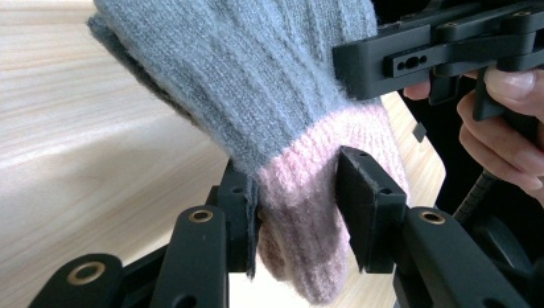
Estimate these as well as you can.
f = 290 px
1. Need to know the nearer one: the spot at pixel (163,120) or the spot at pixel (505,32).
The spot at pixel (505,32)
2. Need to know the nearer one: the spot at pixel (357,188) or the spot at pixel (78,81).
The spot at pixel (357,188)
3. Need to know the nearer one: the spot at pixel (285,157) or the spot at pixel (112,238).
The spot at pixel (285,157)
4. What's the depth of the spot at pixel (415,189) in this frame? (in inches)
15.3 inches
